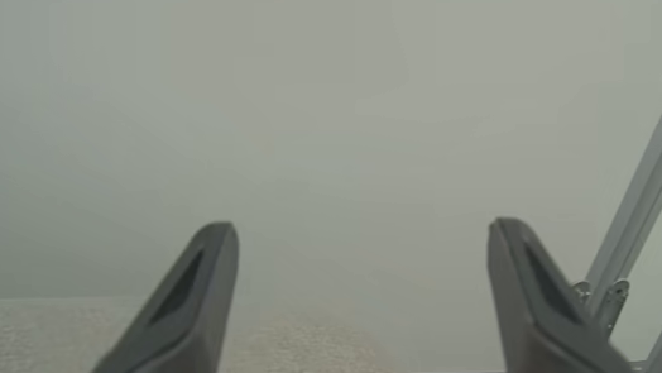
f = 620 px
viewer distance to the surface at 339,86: 25 inches
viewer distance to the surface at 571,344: 3 inches
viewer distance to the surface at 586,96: 27 inches
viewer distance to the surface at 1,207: 24 inches
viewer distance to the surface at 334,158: 26 inches
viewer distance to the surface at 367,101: 25 inches
